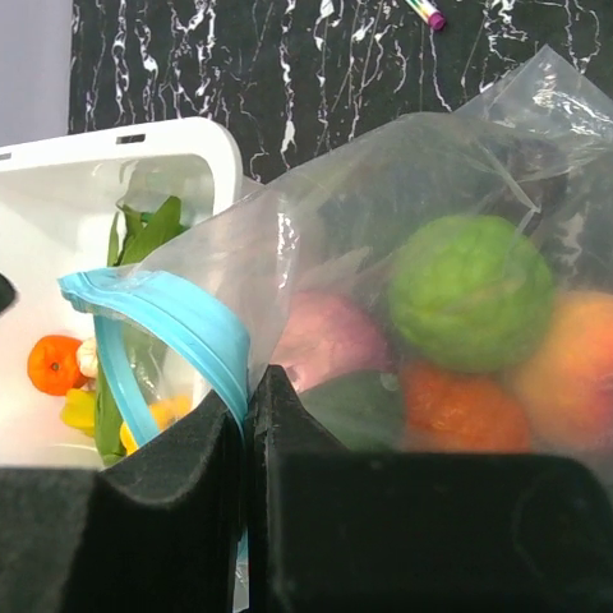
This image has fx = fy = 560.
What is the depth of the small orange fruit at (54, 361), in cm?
65.2
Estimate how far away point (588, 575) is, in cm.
2.9
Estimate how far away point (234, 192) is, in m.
0.326
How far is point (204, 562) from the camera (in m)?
0.072
